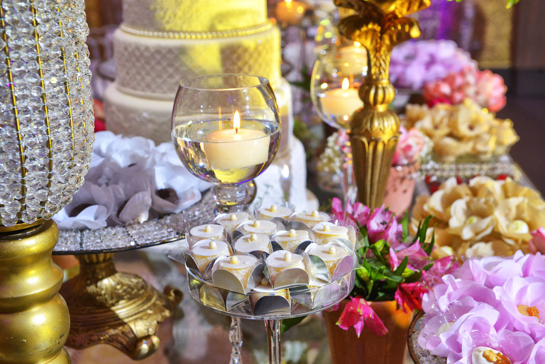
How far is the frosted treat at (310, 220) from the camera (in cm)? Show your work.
Opposite edges: (290, 220), (326, 213)
Physical size: about 4.0 cm
Size in pixels = sqrt((326 - 290)^2 + (220 - 213)^2) = 37 px
Focal length: about 850 px
Distance = focal length * physical size / size in pixels = 850 * 4.0 / 37 = 91.9 cm
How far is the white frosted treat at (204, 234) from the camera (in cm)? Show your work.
Opposite edges: (187, 237), (225, 230)
Physical size: about 3.9 cm
Size in pixels = sqrt((225 - 187)^2 + (237 - 230)^2) = 39 px
Distance = focal length * physical size / size in pixels = 850 * 3.9 / 39 = 85.0 cm
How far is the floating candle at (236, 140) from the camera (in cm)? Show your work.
Opposite edges: (203, 143), (269, 143)
Physical size: about 7.0 cm
Size in pixels = 269 - 203 = 66 px
Distance = focal length * physical size / size in pixels = 850 * 7.0 / 66 = 90.2 cm
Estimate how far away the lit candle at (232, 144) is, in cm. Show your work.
Opposite edges: (203, 143), (269, 143)
Physical size: about 7.0 cm
Size in pixels = 269 - 203 = 66 px
Distance = focal length * physical size / size in pixels = 850 * 7.0 / 66 = 90.2 cm
